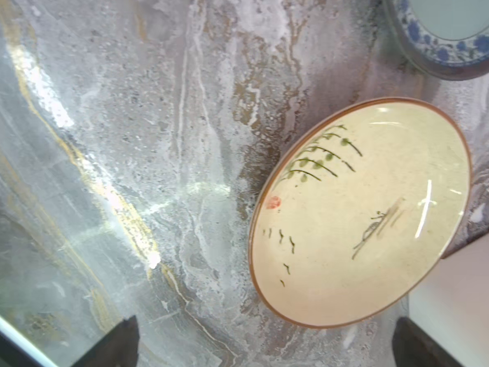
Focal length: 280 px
Input: To sit in the horizontal centre of the image, should the cream plate seen at (361, 215) move right or left?
Output: left
Input: Determine whether a 9 centimetres forward translation of the gripper moves the fingertips beyond the point level with the cream plate seen at (361, 215). True or false?
Output: false
